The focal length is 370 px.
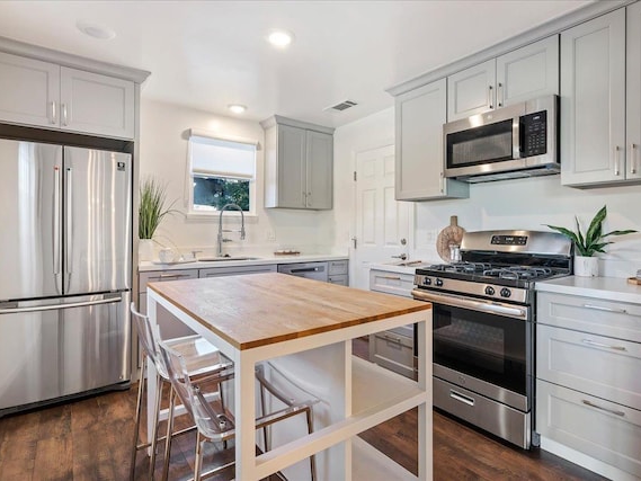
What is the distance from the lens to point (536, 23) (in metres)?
2.18

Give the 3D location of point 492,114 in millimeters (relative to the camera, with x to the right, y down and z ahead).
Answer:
(1179, -862, 2474)

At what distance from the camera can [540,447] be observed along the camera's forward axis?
2000mm

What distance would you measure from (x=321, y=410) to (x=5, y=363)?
229 cm

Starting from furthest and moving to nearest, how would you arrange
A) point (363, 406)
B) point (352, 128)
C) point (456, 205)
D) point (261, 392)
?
point (352, 128) → point (456, 205) → point (261, 392) → point (363, 406)

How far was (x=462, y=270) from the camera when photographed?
2.43m

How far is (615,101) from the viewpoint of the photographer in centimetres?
196

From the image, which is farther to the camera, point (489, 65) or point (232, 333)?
point (489, 65)

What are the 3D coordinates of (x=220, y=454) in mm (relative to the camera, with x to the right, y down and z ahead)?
(-535, 1146, 1982)

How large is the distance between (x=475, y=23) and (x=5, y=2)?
2685 millimetres

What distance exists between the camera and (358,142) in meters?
4.24

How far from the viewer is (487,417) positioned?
2130 millimetres

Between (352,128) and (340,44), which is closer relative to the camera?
(340,44)

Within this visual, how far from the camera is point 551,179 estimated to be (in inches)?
99.1

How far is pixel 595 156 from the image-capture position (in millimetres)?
2050

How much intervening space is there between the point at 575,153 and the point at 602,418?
4.72 ft

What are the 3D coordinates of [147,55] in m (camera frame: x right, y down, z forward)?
(-1.25, -1.33, 2.68)

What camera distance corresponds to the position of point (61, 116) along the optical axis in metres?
2.66

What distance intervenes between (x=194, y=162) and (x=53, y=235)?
169 centimetres

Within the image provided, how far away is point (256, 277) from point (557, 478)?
1.87m

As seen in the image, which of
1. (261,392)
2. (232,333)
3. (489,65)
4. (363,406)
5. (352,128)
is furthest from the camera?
(352,128)

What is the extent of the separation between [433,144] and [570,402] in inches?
77.1
